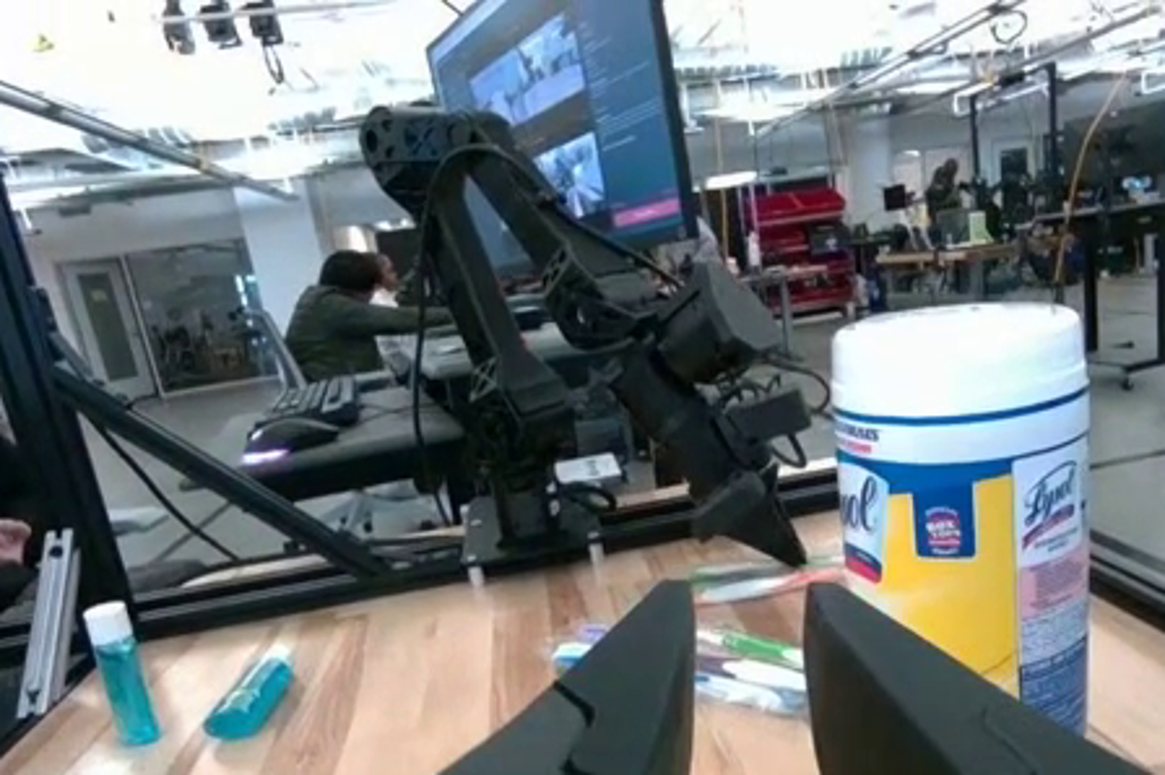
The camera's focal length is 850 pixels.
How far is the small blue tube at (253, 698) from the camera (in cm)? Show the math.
Real span ≈ 7.2 cm
Opposite edges: (220, 737), (290, 657)
Span in pixels = √((290 - 220)² + (737 - 657)²) = 106 px
Distance from the camera = focal length × real span / span in pixels = 850 × 7.2 / 106 = 57.7 cm
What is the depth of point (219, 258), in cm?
487.3
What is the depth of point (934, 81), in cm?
535.3
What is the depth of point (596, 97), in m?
1.115
